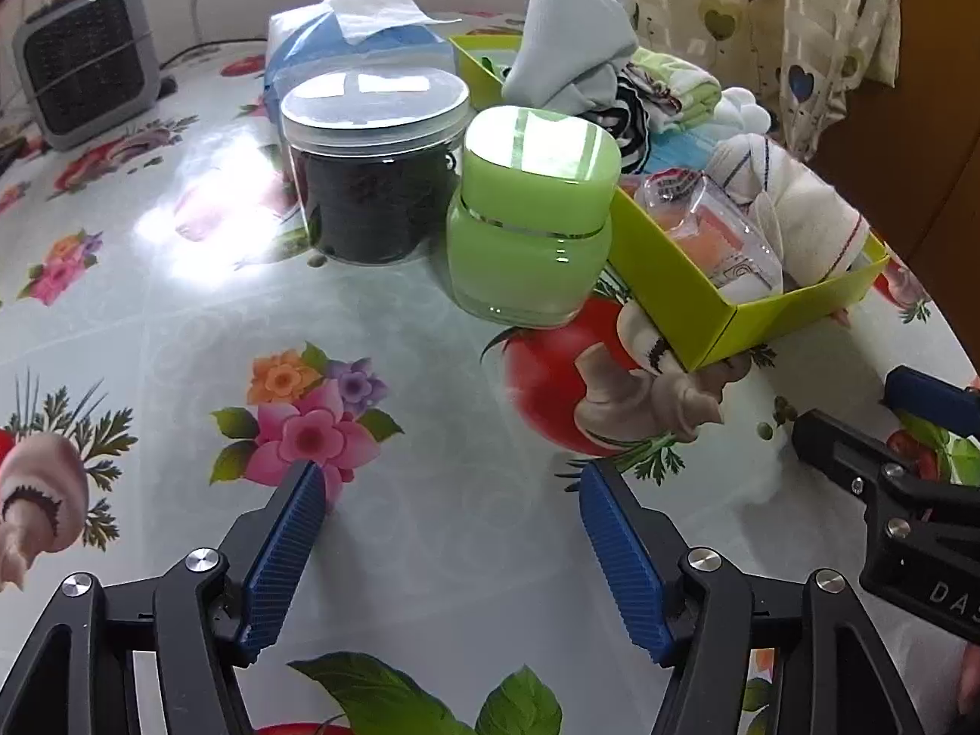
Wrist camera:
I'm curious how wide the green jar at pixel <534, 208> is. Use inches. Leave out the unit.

2.0

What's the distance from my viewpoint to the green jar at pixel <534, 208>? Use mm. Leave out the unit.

121

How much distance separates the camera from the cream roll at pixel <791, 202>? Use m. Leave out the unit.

0.143

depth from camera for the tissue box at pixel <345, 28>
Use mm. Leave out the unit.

174

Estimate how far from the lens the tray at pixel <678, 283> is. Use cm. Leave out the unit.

14.0

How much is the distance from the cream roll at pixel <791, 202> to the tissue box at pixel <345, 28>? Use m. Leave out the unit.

0.206

